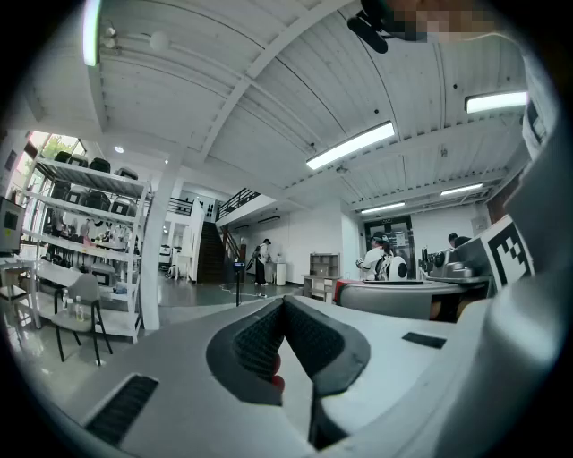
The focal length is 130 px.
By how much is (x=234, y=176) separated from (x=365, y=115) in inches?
93.32

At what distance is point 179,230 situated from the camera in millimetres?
6123

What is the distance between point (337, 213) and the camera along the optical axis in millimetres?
3573

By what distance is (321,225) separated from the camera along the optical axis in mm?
3828

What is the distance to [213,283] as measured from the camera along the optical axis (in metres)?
3.558

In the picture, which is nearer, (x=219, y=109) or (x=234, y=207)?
(x=219, y=109)

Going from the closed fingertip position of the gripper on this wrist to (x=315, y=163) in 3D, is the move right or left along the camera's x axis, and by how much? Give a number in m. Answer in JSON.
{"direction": "right", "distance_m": 0.390}

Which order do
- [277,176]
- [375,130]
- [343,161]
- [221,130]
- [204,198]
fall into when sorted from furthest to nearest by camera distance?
1. [204,198]
2. [277,176]
3. [343,161]
4. [221,130]
5. [375,130]

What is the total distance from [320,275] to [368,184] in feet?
8.729

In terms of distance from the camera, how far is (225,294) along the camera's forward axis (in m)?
2.626

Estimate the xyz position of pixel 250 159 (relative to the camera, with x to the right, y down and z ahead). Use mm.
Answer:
(-671, -1251, 2261)

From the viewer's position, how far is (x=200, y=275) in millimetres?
3326

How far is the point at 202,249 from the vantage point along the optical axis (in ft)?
11.637

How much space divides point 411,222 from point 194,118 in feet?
21.907

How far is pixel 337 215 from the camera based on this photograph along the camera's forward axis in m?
3.564

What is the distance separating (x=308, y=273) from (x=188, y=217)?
667.3 centimetres

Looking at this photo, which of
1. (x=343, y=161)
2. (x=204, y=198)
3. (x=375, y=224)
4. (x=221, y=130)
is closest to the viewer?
(x=221, y=130)

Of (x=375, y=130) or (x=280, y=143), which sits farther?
(x=280, y=143)

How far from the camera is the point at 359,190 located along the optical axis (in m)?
3.205

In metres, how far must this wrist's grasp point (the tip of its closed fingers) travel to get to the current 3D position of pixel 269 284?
4.311

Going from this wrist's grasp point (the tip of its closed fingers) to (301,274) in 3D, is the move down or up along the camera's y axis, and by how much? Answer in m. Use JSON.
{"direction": "down", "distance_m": 1.357}

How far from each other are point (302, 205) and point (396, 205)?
2607mm

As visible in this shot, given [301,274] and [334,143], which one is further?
[301,274]

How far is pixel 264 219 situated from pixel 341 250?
290.5 cm

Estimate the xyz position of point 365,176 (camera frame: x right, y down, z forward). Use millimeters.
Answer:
(1703, -1121, 2589)

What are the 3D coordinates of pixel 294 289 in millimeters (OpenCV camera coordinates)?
(192, 1700, 3548)

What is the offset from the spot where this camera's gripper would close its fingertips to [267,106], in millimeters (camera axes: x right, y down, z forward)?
(-246, -1520, 1172)
